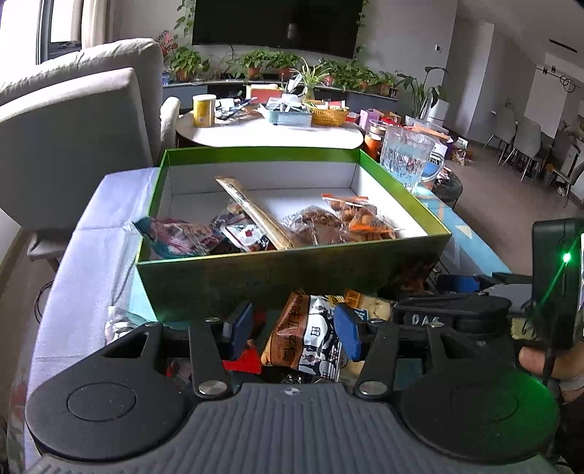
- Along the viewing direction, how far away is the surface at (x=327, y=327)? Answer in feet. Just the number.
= 0.5
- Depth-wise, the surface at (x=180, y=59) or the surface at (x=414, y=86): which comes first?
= surface at (x=180, y=59)
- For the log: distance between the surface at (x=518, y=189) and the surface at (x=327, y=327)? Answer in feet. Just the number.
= 12.0
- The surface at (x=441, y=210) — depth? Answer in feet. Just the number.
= 1.4
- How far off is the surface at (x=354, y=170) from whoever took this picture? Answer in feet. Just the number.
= 1.3
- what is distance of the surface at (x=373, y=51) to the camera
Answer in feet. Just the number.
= 7.7
